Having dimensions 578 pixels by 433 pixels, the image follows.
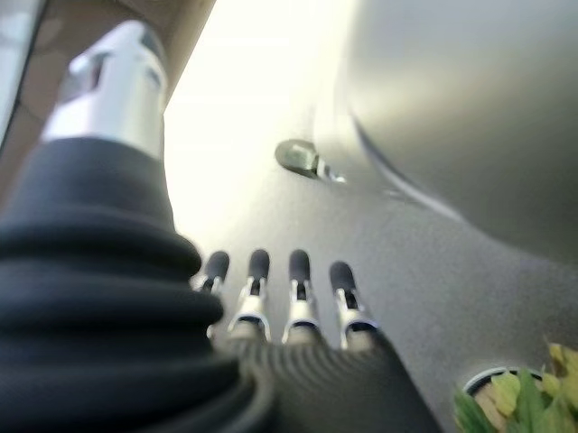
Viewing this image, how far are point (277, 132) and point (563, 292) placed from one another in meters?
0.59

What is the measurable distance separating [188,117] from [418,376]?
68.4 centimetres

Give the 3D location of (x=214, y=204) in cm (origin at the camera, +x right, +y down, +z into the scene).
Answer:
(-11.6, 0.6, 60.4)

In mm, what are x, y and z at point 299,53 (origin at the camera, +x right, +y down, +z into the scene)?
(62, -294, 565)

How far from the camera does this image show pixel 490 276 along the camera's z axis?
0.53 m

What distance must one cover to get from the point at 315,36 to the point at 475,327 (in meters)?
0.62

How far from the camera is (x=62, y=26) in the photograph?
0.42 metres

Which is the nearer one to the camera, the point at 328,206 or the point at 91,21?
the point at 91,21

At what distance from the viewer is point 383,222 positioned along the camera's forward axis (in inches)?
22.47

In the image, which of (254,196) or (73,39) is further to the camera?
(254,196)

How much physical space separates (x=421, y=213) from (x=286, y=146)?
294mm

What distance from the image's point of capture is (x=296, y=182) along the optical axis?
0.59 meters

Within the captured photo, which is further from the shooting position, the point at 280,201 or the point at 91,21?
the point at 280,201

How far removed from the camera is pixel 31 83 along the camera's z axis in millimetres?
438

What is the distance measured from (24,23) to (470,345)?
2.938 ft

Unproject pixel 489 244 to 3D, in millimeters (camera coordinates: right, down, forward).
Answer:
(402, 77, 527)

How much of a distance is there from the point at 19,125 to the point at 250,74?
0.40 metres

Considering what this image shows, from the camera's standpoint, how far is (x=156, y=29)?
0.41m

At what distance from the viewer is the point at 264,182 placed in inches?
23.35

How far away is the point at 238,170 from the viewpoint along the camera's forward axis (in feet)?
1.96

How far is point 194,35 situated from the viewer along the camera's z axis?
46.5cm
